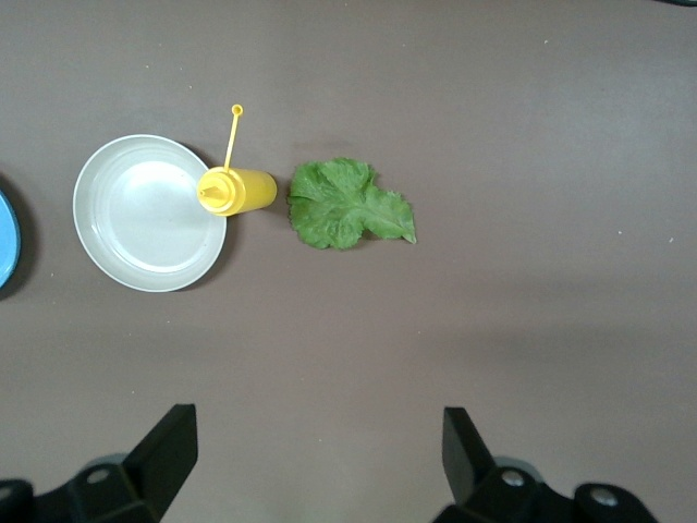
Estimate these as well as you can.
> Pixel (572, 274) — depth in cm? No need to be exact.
I'd estimate 53 cm.
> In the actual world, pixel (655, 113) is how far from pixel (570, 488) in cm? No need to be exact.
I get 50 cm.
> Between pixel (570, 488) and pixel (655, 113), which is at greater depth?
Farther: pixel (570, 488)
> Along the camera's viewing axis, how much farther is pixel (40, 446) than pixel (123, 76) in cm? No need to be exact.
About 11 cm.
